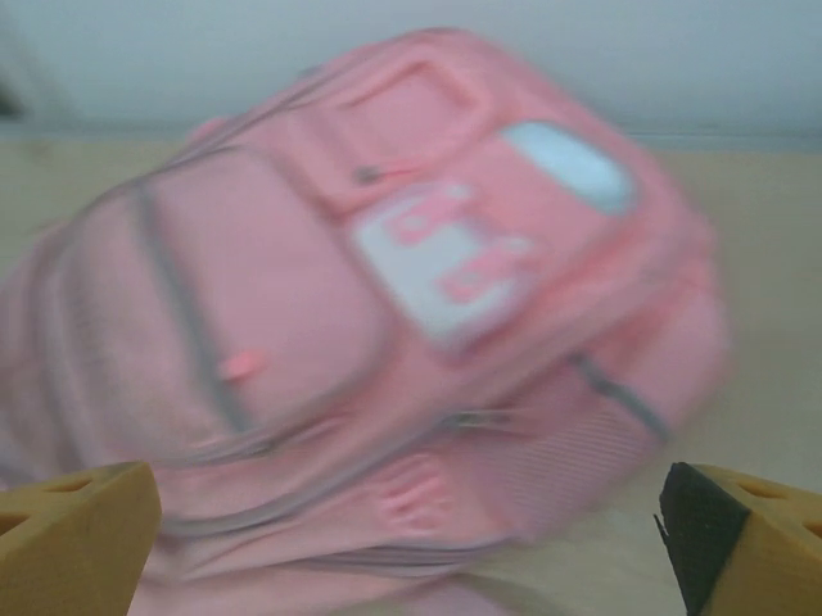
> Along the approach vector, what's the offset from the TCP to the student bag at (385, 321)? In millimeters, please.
170 mm.
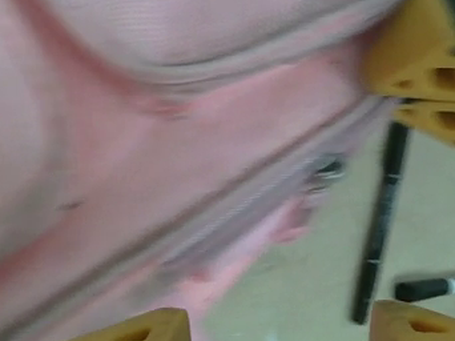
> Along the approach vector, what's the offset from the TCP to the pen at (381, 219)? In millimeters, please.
190 mm.
